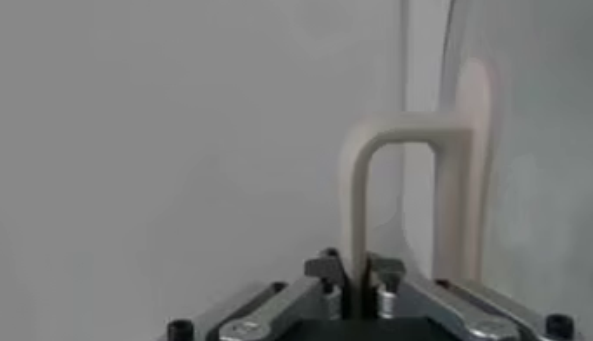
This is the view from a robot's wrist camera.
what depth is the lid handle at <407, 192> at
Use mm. 566 mm
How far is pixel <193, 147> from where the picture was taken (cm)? 55.5 cm
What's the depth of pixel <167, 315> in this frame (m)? 0.611 m
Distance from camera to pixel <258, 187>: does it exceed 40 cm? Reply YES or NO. YES
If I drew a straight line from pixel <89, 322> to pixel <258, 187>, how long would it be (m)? 0.226 m
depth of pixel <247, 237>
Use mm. 590 mm
